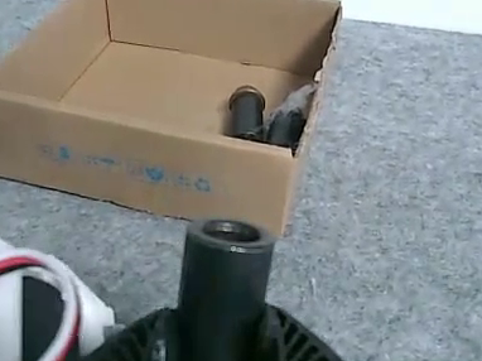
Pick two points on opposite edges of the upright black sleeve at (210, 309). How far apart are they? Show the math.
Real size ≈ 1.9 cm
Endpoints: (177, 304), (261, 317)
Size in the image = √((261 − 177)² + (317 − 304)²) = 85 px
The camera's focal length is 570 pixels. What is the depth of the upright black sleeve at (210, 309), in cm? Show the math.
Depth = focal length × real size ÷ size in the image = 570 × 1.9 ÷ 85 = 12.7 cm
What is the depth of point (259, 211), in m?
0.254
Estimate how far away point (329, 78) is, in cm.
36.7
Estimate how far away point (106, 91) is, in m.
0.345
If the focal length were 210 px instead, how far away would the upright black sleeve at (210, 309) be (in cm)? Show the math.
Depth = focal length × real size ÷ size in the image = 210 × 1.9 ÷ 85 = 4.7 cm
